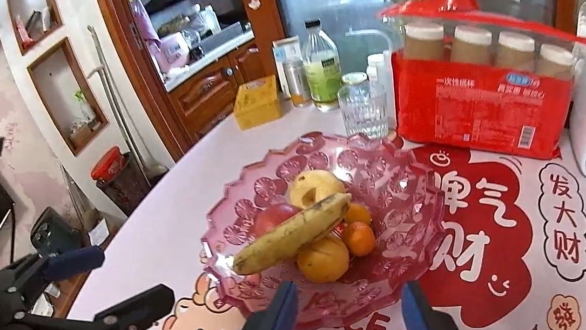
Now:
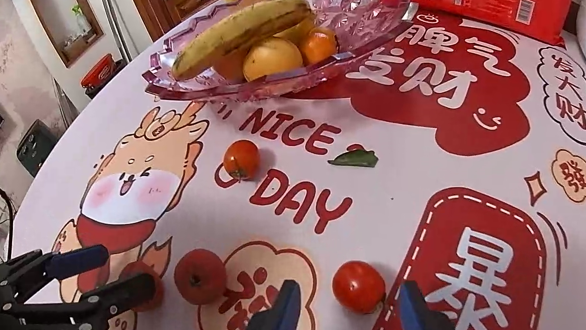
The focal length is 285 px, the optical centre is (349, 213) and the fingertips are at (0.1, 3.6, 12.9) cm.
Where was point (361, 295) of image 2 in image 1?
out of view
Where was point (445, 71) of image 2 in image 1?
[464, 237]
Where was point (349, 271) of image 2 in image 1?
out of view
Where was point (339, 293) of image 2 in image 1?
out of view
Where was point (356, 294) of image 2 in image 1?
out of view
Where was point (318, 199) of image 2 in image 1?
out of view
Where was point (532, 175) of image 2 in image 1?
[531, 329]
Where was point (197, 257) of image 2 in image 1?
out of view
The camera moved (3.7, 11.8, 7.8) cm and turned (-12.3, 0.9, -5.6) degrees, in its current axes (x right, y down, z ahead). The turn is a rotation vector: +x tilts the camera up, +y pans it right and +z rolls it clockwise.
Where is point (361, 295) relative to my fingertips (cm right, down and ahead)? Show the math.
Same point in image 1: out of view, so can't triangulate
Depth by eye ~ 14.0 cm
Right of the camera ~ 0.6 cm
Down from the camera ~ 4.2 cm
Offset = (right, down, depth) - fingertips = (0.6, 4.2, 14.0) - (0.1, 3.6, 12.9) = (0.5, 0.6, 1.1) cm
Would closing now pinch that exact spot? maybe
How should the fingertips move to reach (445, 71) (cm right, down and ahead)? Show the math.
Same point in image 1: (464, 237)
Lens distortion: too large to triangulate
Depth by eye ~ 25.8 cm
Right of the camera ~ 10.0 cm
Down from the camera ~ -14.7 cm
Offset = (right, down, depth) - fingertips = (10.0, -14.7, 25.8) - (0.1, 3.6, 12.9) = (9.9, -18.3, 12.9) cm
Would closing now pinch that exact spot? no
